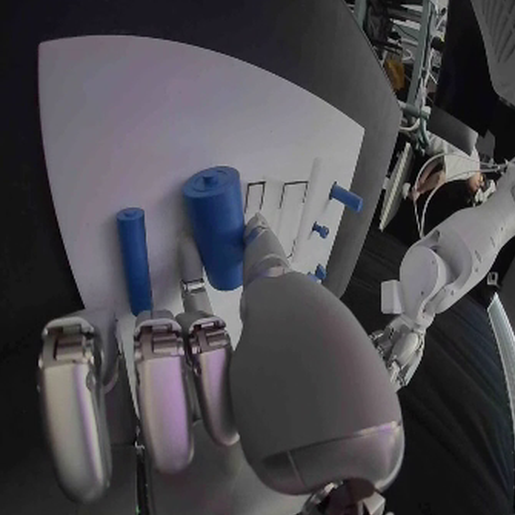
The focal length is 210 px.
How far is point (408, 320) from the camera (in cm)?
30.1
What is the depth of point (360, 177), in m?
0.36
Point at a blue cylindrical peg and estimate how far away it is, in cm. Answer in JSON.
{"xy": [214, 226], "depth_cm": 11.2}
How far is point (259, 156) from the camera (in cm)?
14.7
